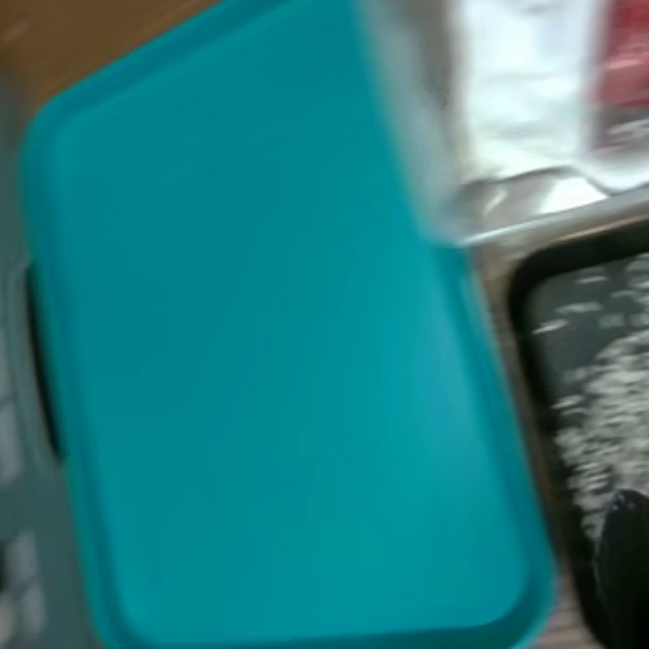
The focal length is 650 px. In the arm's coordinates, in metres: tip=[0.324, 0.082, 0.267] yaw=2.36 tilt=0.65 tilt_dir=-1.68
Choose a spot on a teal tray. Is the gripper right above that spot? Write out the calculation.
Teal tray: pixel (305, 501)
Spot straight below the gripper: (510, 386)
Gap right in the picture ≈ -0.118 m
Gap up in the picture ≈ -0.074 m
Picture right, in the arm's axes = (cos(yaw), sin(yaw)) = (cos(2.36), sin(2.36)) = (-0.710, 0.704)
Picture up, in the arm's axes = (-sin(yaw), cos(yaw)) = (-0.704, -0.710)
Move = gap right × picture right + gap up × picture up = -0.118 × (-0.710, 0.704) + (-0.074) × (-0.704, -0.710) = (0.136, -0.031) m
Goal = tip + move = (0.324, 0.082) + (0.136, -0.031) = (0.460, 0.051) m
Distance to move = √(0.136² + (-0.031)²) = 0.139 m
Lined up (within 0.02 m)? 0.139 ≥ 0.02, so no
